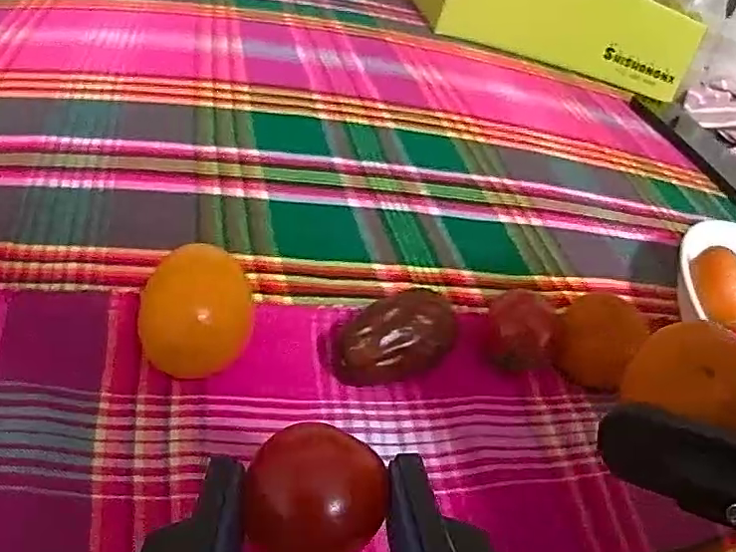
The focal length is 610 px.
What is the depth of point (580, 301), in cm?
20.7
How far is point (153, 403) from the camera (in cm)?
17.0
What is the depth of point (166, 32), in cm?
35.2
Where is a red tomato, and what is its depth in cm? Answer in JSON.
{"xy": [316, 496], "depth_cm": 10.7}
